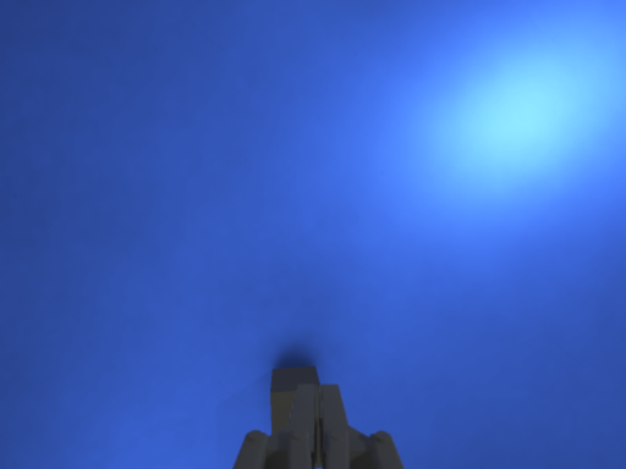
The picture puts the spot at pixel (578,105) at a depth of 26.1 cm.
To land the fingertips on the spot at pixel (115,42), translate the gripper 14.0 cm to the left, 20.7 cm up and 8.7 cm forward.
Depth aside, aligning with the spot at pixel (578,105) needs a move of 20.1 cm to the right and 17.2 cm up.
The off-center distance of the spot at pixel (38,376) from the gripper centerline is 18.4 cm to the left.
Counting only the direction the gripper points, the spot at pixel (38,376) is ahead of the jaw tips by 6.3 cm.
